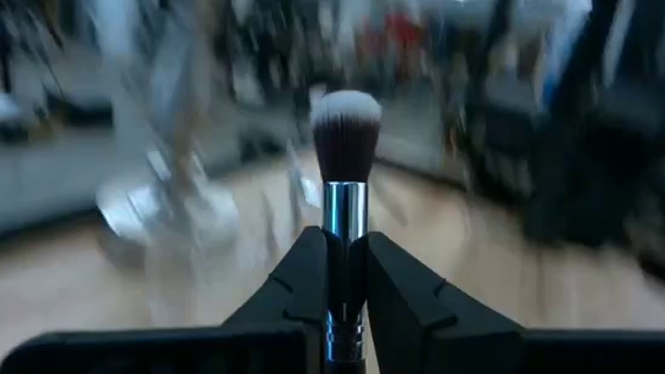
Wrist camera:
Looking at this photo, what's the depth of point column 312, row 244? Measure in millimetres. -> 94 mm
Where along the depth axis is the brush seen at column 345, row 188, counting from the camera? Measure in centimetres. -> 10.1 cm
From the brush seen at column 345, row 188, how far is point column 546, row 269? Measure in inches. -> 18.5 in
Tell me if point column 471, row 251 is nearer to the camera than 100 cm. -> yep
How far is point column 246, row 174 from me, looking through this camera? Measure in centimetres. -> 55.5 cm
